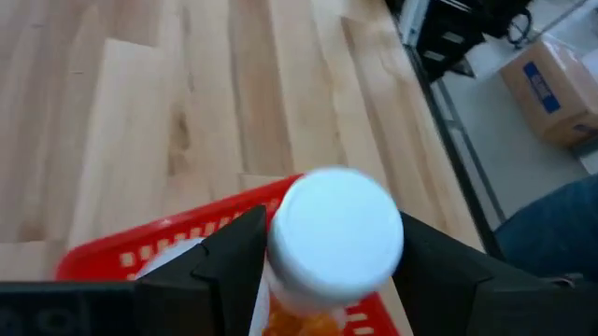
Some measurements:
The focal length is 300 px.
Query: Depth reading at the white cap @ (334, 238)?
(a) 3.2 in
(b) 1.7 in
(c) 0.9 in
(d) 6.1 in
Result: a
